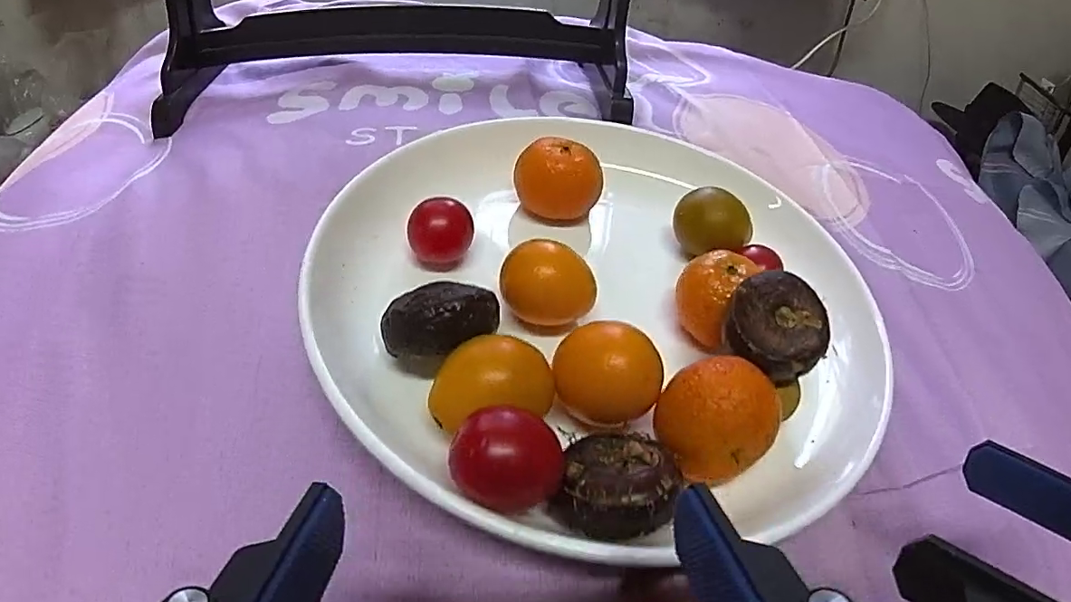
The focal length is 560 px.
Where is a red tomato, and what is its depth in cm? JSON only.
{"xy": [507, 460], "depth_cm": 14.7}
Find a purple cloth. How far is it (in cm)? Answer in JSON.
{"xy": [95, 406], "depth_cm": 18.4}
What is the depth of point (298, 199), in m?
0.278
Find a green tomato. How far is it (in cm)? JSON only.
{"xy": [713, 219], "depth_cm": 25.1}
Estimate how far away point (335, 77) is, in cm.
38.1
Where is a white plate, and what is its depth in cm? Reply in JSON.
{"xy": [361, 263], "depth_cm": 23.7}
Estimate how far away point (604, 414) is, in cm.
18.2
